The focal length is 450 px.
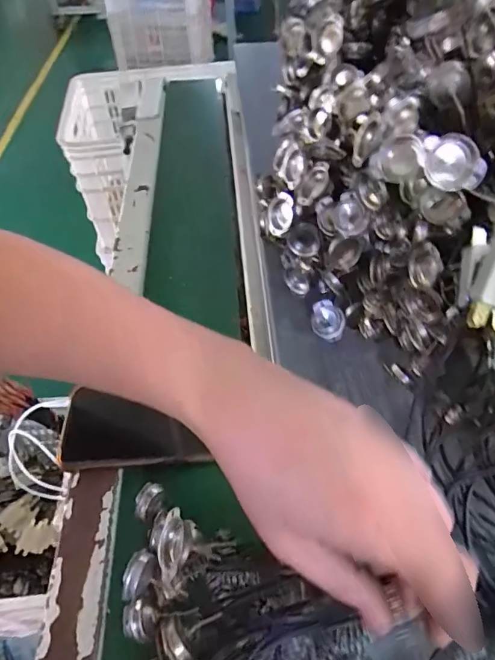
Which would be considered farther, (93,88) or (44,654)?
(93,88)

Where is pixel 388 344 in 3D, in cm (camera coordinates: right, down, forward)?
(11.9, 1.2, 37.9)

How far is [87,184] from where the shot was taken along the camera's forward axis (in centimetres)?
101.0

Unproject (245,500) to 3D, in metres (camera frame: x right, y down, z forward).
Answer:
(-0.001, 0.079, 0.209)

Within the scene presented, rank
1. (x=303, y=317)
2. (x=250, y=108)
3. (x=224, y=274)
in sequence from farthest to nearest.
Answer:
1. (x=250, y=108)
2. (x=224, y=274)
3. (x=303, y=317)

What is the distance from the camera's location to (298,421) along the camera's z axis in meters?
0.209

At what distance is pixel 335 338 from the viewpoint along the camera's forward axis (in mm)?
390

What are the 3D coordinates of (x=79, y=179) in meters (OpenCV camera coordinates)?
(-0.372, -0.334, 0.997)

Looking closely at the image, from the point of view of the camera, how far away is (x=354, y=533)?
0.600ft

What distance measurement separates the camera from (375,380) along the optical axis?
372 mm

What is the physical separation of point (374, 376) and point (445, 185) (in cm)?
16.4

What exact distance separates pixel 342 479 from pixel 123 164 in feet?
3.091

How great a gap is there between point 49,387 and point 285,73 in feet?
2.060

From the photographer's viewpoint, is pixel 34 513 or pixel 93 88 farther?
pixel 93 88

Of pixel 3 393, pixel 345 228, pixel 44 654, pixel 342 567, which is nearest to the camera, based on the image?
pixel 342 567

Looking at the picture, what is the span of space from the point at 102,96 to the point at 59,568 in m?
1.155

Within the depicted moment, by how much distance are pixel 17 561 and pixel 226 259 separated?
632 millimetres

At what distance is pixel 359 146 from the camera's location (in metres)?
0.337

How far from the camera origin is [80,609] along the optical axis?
0.952 ft

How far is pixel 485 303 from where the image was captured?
0.813 ft

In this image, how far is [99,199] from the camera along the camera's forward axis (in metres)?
1.036

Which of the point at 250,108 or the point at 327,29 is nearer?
the point at 327,29

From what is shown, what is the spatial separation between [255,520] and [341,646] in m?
0.100
